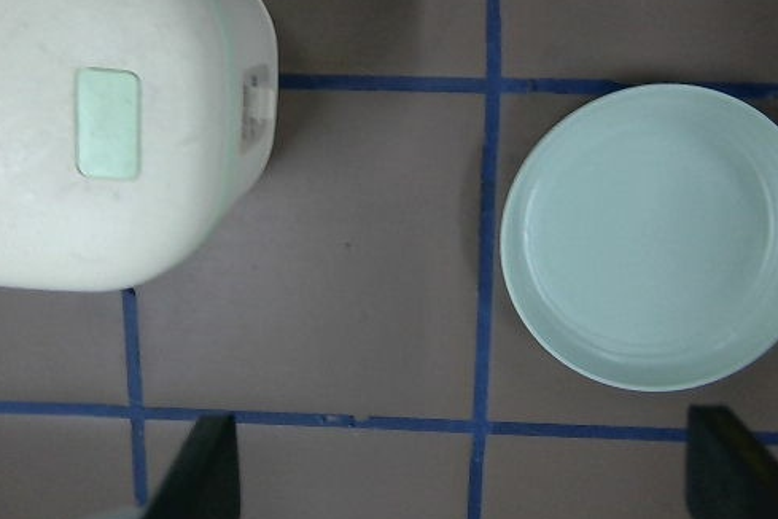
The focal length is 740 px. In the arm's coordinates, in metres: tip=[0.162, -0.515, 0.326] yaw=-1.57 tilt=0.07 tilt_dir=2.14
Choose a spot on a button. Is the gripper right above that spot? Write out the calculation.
Button: pixel (107, 93)
Where the gripper would land: (450, 185)
Offset right in the picture ≈ -0.134 m
Offset up in the picture ≈ 0.069 m
Picture right, in the arm's axes = (cos(yaw), sin(yaw)) = (cos(-1.57), sin(-1.57)) = (0.001, -1.000)
Picture up, in the arm's axes = (-sin(yaw), cos(yaw)) = (1.000, 0.001)
Move = offset right × picture right + offset up × picture up = -0.134 × (0.001, -1.000) + 0.069 × (1.000, 0.001) = (0.069, 0.134) m
Goal = tip + move = (0.162, -0.515) + (0.069, 0.134) = (0.231, -0.381) m
Length of the move = √(0.069² + 0.134²) = 0.151 m
Lined up (within 0.02 m)? 0.151 ≥ 0.02, so no
